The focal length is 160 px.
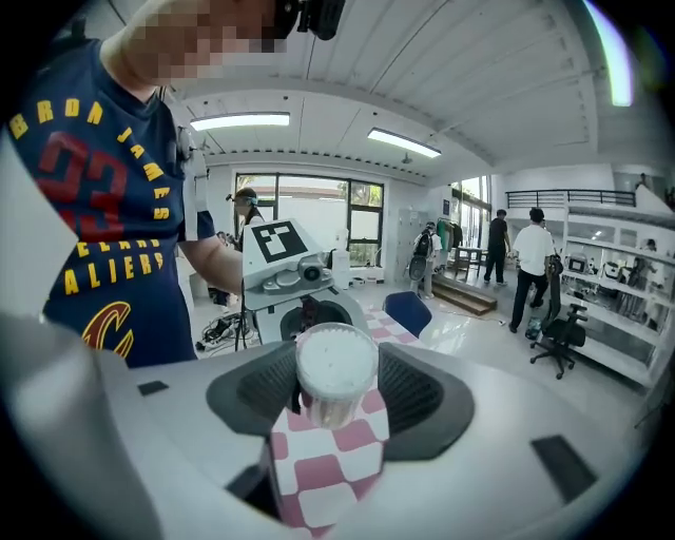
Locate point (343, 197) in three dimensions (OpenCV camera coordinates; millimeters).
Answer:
(129, -1652, 3691)

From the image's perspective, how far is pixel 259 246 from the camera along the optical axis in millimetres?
161

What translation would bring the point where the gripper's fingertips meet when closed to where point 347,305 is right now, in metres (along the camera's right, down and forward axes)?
(0.018, -0.007, 0.073)

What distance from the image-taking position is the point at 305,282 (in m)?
0.17

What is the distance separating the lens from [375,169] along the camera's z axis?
332.3 cm

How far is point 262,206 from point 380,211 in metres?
2.93

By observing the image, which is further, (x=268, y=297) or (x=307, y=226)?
(x=307, y=226)

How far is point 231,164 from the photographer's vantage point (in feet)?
8.77

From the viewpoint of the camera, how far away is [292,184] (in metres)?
3.41

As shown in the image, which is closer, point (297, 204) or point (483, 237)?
point (297, 204)

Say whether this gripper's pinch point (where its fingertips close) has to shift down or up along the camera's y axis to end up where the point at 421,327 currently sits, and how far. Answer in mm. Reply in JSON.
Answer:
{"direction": "down", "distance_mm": 400}

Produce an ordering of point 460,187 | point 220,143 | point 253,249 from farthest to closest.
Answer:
point 460,187 > point 220,143 > point 253,249

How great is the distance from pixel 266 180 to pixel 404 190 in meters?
3.41

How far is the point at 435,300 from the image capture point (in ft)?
9.67

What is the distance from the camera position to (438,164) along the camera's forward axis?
9.156 ft

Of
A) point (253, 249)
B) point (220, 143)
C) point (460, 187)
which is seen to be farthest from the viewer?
point (460, 187)

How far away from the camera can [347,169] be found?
10.751ft

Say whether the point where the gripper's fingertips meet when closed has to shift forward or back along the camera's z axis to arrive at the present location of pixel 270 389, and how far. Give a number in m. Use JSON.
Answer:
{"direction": "back", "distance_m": 0.030}

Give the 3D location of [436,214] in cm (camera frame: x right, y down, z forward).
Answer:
(278.1, -144.6, 398.2)

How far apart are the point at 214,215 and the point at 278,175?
1707 millimetres

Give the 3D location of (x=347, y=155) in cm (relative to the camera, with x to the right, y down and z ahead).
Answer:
(20.2, -234.1, 298.5)

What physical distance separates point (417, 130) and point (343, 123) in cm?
113.6

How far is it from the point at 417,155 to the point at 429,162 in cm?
43.3

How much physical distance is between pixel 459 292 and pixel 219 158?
225.52 inches

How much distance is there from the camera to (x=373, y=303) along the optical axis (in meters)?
2.82

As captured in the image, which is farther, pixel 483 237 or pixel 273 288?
pixel 483 237

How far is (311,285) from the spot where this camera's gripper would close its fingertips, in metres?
0.08
